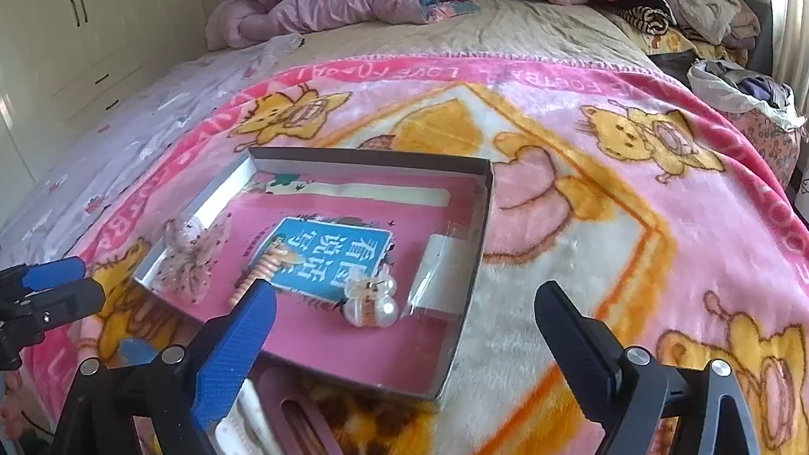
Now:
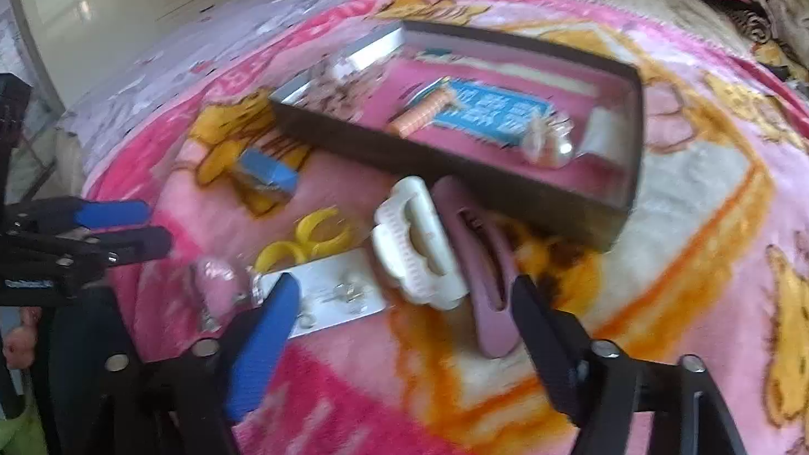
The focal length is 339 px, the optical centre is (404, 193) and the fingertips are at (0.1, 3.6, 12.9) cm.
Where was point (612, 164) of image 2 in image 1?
[445, 315]
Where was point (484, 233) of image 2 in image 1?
[308, 419]
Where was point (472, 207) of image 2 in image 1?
[293, 396]
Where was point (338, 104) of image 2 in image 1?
[188, 279]
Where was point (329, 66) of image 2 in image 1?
[178, 231]
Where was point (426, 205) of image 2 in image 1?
[253, 403]
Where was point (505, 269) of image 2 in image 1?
[329, 451]
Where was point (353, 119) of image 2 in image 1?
[199, 299]
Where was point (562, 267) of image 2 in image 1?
[391, 435]
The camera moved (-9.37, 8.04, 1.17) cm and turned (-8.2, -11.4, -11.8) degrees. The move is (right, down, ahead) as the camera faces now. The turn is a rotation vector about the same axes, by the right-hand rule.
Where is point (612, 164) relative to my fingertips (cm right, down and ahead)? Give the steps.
Match in image 1: (445, 315)
Lens distortion: too large to triangulate
Depth by eye ≈ 21.2 cm
Right of the camera ≈ 15.1 cm
Down from the camera ≈ -2.1 cm
Offset = (right, down, depth) - fingertips = (15.1, -2.1, 21.2) - (0.1, 3.6, 12.9) = (15.0, -5.7, 8.3) cm
Between the fingers? no
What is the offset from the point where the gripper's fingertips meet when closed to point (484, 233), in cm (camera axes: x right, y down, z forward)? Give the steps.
Match in image 1: (308, 419)
Lens distortion: too large to triangulate
Depth by eye ≈ 18.4 cm
Right of the camera = (x - centre x) * depth / focal length = (484 - 404) * 18.4 / 339 = 4.3 cm
Down from the camera = (y - centre y) * depth / focal length = (233 - 193) * 18.4 / 339 = 2.2 cm
Offset = (right, down, depth) - fingertips = (4.3, 2.2, 18.4) - (0.1, 3.6, 12.9) = (4.2, -1.4, 5.5) cm
Between the fingers? no
